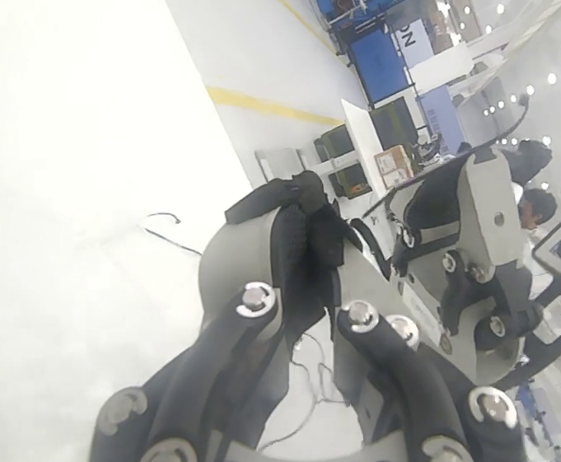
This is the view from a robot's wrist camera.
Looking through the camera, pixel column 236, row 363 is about 0.082m away.
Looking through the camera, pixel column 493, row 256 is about 0.144m away.
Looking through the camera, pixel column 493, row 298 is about 0.153m away.
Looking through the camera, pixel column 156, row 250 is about 0.371m away.
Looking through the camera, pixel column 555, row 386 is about 4.975m away.
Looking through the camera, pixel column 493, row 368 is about 0.178m away.
